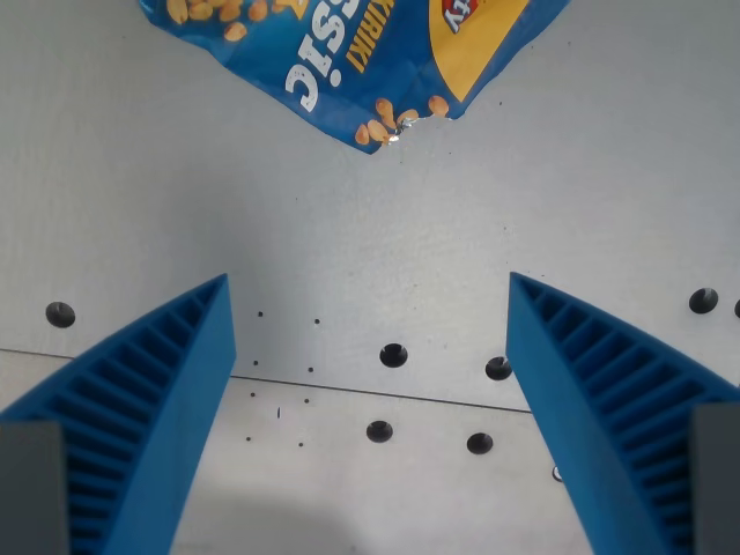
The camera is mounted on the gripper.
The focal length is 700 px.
**Does the spot at pixel 315,446 appear closer to the camera than the spot at pixel 457,118 in this picture? True or false?**
False

**Please estimate how far the spot at pixel 546,220 lies from the spot at pixel 149,244. In inches, please.**
9.3 inches

**how far is the spot at pixel 315,446 from the spot at pixel 478,401 in real life
In inches, please.**
4.6 inches

**How far is the spot at pixel 457,118 away from the spot at pixel 396,421 in inches?**
8.4 inches

**Distance of the spot at pixel 478,401 from the lens in inches?**
18.5 inches

**farther from camera: the spot at pixel 396,421 than the spot at pixel 266,95? True or false?**
True

**The spot at pixel 546,220 — depth in inches?**
16.4 inches

